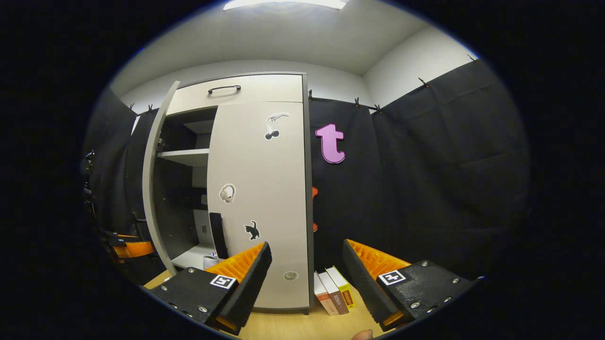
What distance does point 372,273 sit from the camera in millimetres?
77

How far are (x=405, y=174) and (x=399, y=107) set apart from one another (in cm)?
57.0

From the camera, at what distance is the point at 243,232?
33.0cm

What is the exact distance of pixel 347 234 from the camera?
0.850 meters

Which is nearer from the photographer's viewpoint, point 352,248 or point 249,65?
point 352,248

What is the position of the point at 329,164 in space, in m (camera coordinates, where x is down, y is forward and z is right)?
(-0.061, 0.886, 0.157)

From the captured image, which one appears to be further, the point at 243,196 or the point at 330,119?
the point at 330,119

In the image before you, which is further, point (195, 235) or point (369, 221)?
point (369, 221)

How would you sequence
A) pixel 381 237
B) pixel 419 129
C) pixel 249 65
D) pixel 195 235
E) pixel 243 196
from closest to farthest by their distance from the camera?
pixel 243 196
pixel 195 235
pixel 419 129
pixel 381 237
pixel 249 65

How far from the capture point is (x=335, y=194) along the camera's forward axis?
0.869m

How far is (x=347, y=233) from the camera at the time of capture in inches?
33.52

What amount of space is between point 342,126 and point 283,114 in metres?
0.685

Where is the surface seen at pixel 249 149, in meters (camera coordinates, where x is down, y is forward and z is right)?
(-0.069, 0.360, -0.135)

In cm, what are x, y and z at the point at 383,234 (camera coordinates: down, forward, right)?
(49.9, 89.1, 57.5)

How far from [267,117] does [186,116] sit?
338 millimetres

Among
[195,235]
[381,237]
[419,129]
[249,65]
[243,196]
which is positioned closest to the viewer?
[243,196]

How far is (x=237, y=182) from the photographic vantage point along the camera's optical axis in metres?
0.344

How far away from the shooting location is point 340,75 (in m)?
1.792

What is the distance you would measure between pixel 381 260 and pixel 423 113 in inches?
41.18

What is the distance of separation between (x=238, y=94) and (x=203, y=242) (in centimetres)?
78.2

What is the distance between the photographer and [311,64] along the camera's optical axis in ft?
5.571

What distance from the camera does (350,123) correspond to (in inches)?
38.94

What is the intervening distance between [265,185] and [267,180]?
0.013m
